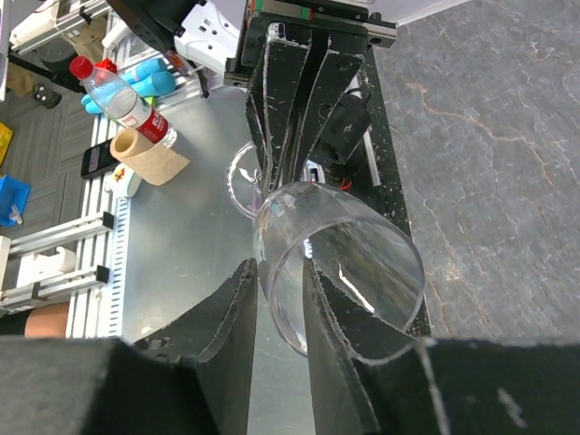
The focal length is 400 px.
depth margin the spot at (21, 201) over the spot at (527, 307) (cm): 173.4
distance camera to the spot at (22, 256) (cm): 83.4
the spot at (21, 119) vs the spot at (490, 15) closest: spot at (490, 15)
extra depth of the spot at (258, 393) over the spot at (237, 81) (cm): 27.7
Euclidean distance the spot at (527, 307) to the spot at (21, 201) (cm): 249.3
